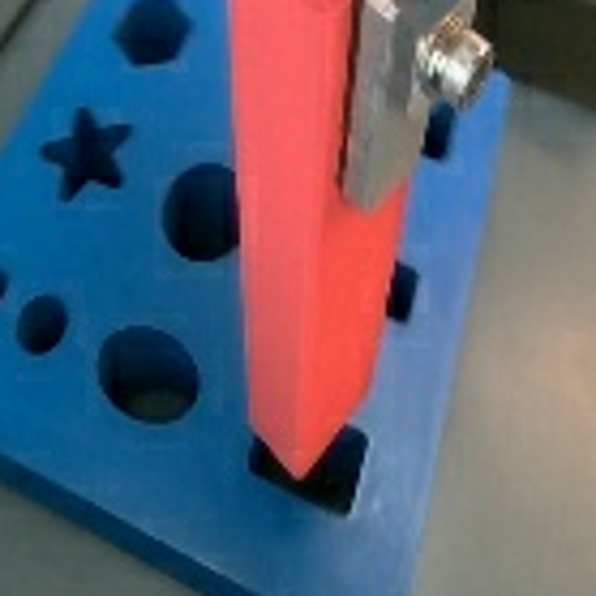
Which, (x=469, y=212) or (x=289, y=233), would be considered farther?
(x=469, y=212)

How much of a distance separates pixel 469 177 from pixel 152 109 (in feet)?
0.52

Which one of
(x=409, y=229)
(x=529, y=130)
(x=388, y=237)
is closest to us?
(x=388, y=237)

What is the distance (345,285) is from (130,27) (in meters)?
0.25

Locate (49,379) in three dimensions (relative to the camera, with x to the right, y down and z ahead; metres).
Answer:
(-0.104, 0.025, 0.278)

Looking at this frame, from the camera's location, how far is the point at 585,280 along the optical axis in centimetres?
36.3

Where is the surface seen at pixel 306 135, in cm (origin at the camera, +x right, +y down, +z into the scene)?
(0.2, -2.5, 13.5)

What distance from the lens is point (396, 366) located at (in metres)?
0.29

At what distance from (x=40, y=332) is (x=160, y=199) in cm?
7.1

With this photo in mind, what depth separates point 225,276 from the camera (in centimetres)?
29.9

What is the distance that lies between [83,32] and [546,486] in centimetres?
29.2

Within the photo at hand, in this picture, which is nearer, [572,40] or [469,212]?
[469,212]

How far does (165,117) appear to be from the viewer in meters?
0.33

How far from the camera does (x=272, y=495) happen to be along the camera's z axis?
0.863 feet

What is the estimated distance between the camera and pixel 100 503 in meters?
0.26

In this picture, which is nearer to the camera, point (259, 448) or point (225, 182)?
point (259, 448)

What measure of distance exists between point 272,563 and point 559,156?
25.5 cm

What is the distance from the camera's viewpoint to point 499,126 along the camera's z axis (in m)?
0.34

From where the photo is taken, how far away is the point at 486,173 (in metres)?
0.33

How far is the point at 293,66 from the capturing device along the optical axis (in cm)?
12.7

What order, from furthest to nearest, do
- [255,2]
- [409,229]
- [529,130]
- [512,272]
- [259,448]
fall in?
[529,130] → [512,272] → [409,229] → [259,448] → [255,2]

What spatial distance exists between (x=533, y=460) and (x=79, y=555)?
0.21 m

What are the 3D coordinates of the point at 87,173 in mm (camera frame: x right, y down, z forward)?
(-112, -50, 352)
